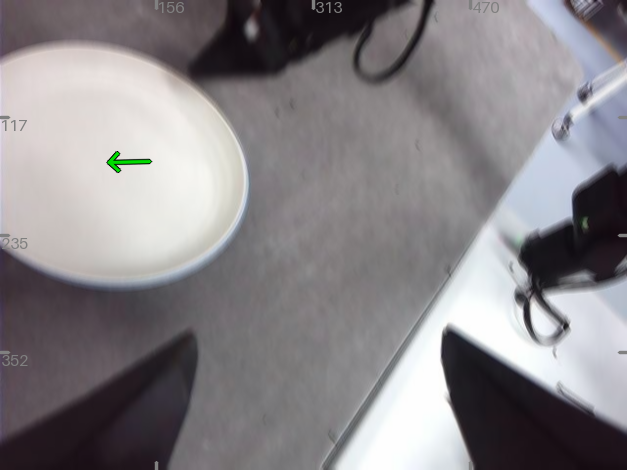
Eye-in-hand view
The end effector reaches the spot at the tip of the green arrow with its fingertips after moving 15.9 centimeters to the left, 0.5 centimeters up and 22.8 centimeters forward.
